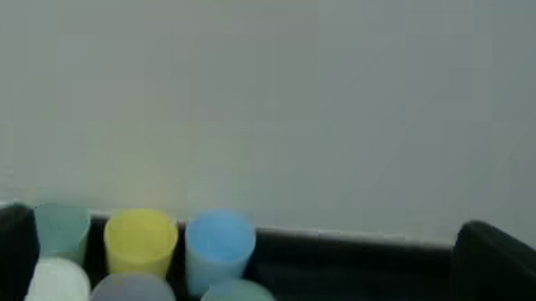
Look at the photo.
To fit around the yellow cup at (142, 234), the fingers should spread 7.9 centimetres.
